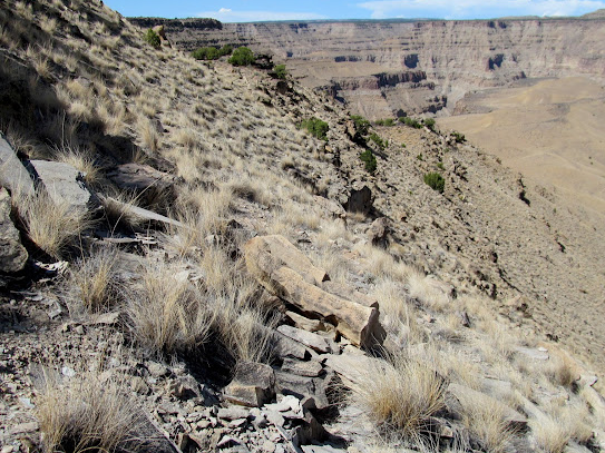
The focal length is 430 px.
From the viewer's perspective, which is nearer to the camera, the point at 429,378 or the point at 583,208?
the point at 429,378

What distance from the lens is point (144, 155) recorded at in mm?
6985

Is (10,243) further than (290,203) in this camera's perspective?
No

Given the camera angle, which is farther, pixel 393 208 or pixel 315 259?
pixel 393 208

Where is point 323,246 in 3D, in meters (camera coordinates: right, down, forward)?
(0.33, 0.31, 6.62)

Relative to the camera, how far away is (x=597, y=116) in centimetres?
7288

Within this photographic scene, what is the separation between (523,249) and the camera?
18.2 meters

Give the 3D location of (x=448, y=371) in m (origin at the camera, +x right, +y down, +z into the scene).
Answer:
(1.40, 1.39, 4.12)

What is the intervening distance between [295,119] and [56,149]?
13.4 m

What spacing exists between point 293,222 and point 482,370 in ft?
11.6

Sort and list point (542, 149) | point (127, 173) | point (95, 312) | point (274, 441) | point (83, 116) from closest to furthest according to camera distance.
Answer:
point (274, 441) < point (95, 312) < point (127, 173) < point (83, 116) < point (542, 149)

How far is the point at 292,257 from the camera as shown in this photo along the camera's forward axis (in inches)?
173

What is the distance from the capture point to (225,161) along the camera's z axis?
8906mm

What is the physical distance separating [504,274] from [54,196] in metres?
14.6

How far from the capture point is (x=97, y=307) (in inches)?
103

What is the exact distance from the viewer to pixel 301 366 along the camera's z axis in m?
3.04

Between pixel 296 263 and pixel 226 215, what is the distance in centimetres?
187

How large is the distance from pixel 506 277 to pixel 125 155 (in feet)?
42.2

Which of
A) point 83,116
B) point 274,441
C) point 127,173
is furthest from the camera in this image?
point 83,116

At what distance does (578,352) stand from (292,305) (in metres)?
10.3

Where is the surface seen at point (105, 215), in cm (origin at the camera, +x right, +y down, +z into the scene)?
(-178, -10, 390)

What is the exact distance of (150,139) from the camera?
7865mm

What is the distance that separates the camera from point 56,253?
3.01m
